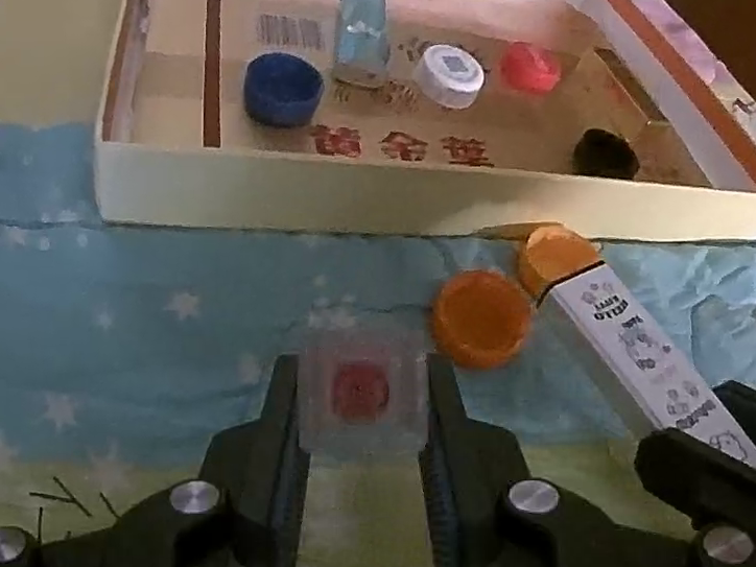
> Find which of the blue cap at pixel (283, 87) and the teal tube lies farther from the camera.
the teal tube
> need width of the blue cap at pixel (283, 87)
0.03 m
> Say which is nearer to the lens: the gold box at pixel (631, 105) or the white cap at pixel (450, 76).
the white cap
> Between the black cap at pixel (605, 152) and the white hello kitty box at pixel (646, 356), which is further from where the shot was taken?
the black cap
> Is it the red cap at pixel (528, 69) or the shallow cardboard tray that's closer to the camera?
the shallow cardboard tray
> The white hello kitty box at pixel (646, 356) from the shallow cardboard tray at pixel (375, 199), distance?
0.10 m
